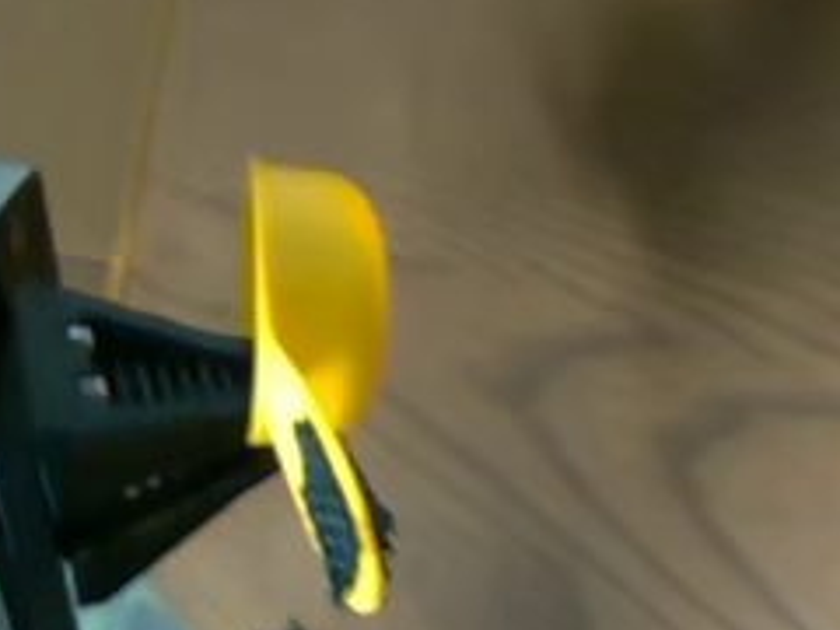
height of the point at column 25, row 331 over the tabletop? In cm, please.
20.0
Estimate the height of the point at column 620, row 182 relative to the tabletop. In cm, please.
0.0
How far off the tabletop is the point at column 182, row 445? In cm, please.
17.1
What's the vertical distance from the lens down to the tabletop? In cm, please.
25.9
